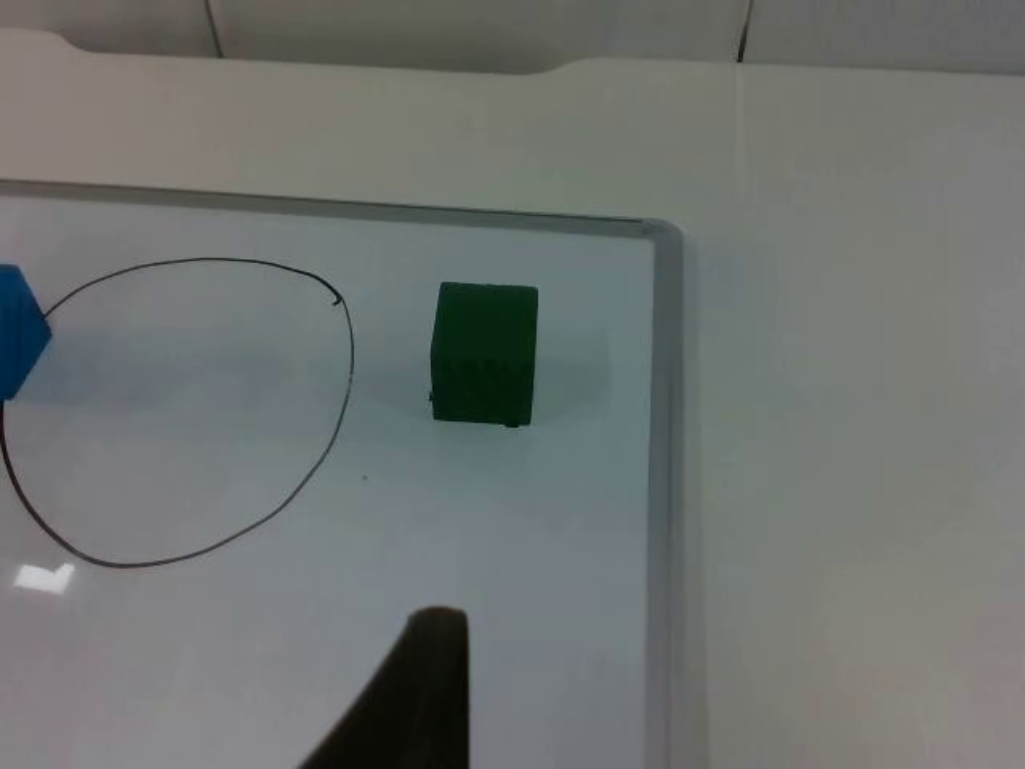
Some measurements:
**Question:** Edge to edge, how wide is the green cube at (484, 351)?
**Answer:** 49 millimetres.

